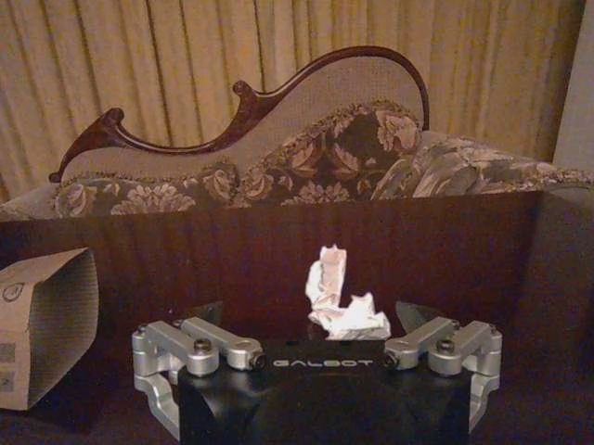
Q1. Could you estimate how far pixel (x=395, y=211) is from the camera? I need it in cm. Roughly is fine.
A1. Along the camera's viewing axis, pixel (x=395, y=211) is 44 cm out.

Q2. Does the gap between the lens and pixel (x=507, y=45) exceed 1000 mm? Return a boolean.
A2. True

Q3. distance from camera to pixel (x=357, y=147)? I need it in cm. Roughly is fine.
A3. In camera coordinates, pixel (x=357, y=147) has a depth of 133 cm.

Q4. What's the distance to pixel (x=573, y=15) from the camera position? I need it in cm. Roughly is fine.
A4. In camera coordinates, pixel (x=573, y=15) has a depth of 195 cm.

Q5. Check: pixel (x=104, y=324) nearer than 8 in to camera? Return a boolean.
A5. False

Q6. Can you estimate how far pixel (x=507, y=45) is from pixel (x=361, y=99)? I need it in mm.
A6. The segment joining pixel (x=361, y=99) and pixel (x=507, y=45) has a length of 1160 mm.

